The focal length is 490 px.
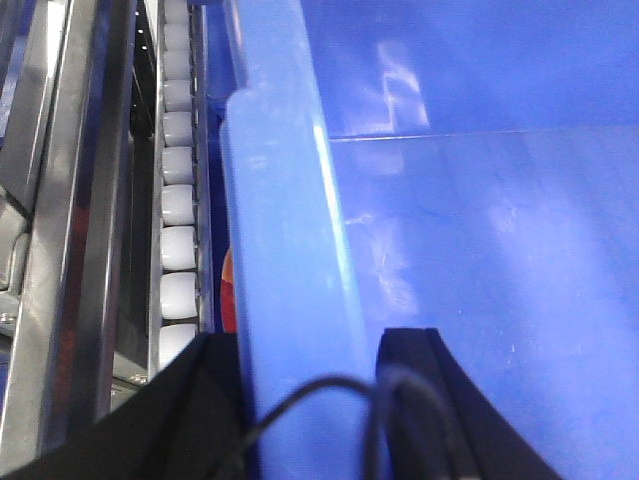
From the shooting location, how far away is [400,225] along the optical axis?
11.66 inches

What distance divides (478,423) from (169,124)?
15.16 inches

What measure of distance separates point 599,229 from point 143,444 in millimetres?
312

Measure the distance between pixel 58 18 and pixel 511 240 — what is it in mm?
395

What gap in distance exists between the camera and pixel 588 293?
11.43 inches

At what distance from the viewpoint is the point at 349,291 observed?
9.1 centimetres

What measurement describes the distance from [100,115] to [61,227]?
0.408 feet

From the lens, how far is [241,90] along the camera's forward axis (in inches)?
4.39

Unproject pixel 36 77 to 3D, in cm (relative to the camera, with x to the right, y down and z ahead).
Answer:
(-20.9, -10.8, 38.2)

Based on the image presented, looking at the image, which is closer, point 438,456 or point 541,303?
point 438,456

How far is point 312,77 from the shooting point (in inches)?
4.54

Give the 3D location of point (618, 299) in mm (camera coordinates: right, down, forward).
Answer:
(181, 47, 289)

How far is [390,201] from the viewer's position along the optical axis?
30.2 centimetres

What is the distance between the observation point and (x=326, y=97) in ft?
0.938

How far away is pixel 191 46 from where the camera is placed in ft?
1.397

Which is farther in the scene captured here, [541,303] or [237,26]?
[541,303]

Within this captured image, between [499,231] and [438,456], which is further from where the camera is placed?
[499,231]
